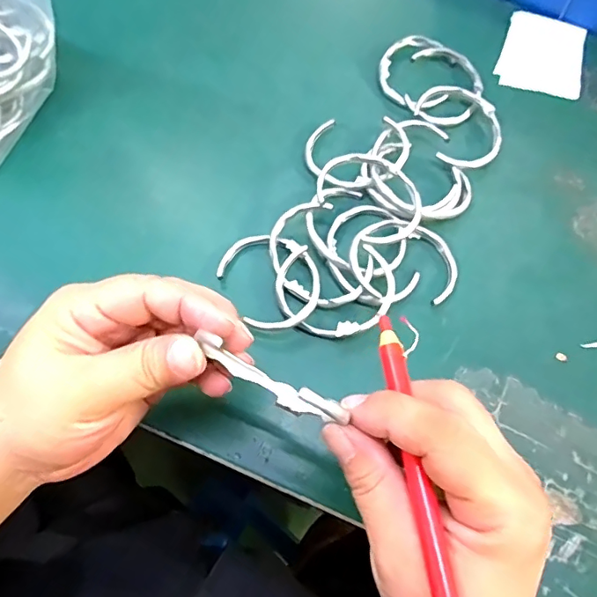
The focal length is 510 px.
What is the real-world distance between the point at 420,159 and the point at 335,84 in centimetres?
8.9

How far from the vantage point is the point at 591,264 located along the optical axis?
1.036ft

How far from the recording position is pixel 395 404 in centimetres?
18.2

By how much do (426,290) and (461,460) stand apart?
0.152 metres

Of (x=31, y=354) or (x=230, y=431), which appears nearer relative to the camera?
(x=31, y=354)

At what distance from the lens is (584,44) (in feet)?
1.287

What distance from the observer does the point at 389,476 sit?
188 millimetres

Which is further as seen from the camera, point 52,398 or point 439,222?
point 439,222

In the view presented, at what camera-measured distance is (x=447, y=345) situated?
297 mm

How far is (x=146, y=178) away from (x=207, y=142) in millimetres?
48

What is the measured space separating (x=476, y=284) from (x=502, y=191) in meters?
0.072

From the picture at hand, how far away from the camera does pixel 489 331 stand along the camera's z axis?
300 mm

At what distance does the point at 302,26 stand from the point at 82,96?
174 mm

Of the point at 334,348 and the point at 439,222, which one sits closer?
the point at 334,348

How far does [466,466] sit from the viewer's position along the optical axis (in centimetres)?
17.1

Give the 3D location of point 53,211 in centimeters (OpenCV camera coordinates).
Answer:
(-15.9, -5.6, 33.0)

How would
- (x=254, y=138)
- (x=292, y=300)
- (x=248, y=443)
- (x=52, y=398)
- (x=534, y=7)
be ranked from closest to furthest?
1. (x=52, y=398)
2. (x=248, y=443)
3. (x=292, y=300)
4. (x=254, y=138)
5. (x=534, y=7)

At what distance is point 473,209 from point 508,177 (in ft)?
0.118

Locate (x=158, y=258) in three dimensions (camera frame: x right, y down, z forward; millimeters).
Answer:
(-89, -25, 323)

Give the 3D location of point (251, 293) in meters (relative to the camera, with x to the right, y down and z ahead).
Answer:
(-0.028, -0.003, 0.307)

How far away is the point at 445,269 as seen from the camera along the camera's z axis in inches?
12.40

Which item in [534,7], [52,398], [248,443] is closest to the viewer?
[52,398]

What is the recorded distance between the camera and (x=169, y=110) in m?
0.358
